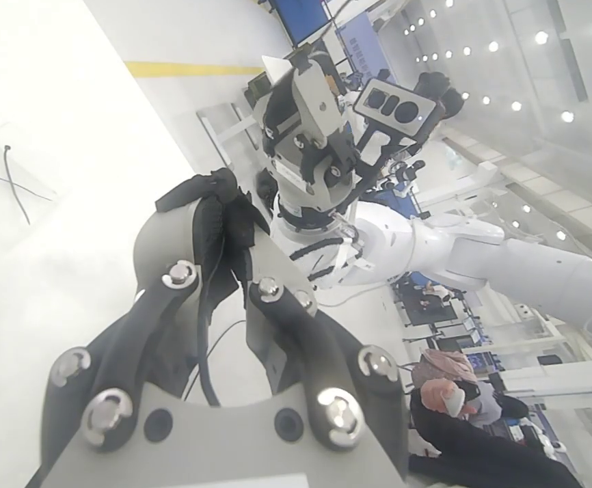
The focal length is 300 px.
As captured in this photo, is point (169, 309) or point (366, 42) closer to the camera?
point (169, 309)

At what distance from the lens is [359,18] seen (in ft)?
18.621

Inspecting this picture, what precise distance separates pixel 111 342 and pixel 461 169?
7.901 metres

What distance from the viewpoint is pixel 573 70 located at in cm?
510.5

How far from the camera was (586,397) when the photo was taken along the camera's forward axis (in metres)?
5.800

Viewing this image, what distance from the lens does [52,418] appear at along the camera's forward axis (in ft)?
0.193

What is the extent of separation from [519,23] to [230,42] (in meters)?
4.865

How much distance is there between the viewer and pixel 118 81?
1.554 ft

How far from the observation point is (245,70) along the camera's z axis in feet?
11.255

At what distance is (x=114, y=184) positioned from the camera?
410 millimetres

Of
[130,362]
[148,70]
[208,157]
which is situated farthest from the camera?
[208,157]

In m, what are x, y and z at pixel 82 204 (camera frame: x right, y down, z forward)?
(-0.284, -0.052, 0.352)

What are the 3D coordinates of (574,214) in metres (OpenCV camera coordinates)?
(4.340, -0.566, 5.987)

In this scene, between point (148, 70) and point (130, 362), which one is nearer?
point (130, 362)

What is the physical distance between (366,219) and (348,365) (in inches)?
12.66

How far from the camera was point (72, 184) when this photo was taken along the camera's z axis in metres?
0.346

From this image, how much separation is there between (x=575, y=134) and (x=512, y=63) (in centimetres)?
151.2

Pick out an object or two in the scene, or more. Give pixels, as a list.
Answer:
- thin black strand (202, 320)
